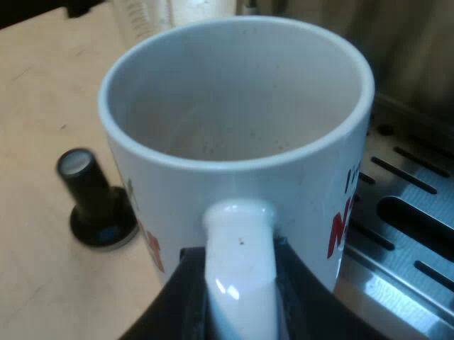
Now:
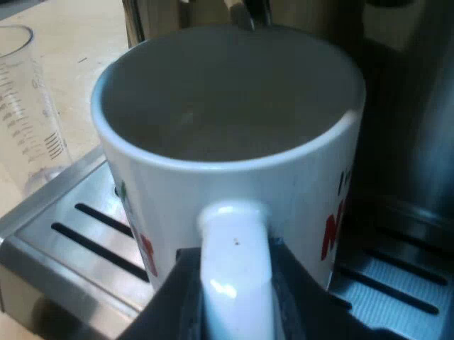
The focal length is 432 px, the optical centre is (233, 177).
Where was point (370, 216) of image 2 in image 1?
[404, 124]
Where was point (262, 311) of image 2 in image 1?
moved
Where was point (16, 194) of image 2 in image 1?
hidden
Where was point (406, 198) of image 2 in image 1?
[434, 113]
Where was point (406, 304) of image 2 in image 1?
[415, 185]
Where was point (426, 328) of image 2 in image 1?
[425, 201]
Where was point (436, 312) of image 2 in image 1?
[435, 192]
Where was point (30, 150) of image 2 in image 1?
hidden
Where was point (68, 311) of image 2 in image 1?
hidden
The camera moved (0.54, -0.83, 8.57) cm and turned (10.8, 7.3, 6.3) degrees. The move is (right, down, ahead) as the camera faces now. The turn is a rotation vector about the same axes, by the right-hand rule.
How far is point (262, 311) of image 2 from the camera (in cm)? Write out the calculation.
Match in image 1: it moved, so can't triangulate
Estimated depth ≈ 9.0 cm
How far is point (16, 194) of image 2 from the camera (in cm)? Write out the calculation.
Match in image 1: hidden, so can't triangulate
Estimated depth ≈ 32.4 cm
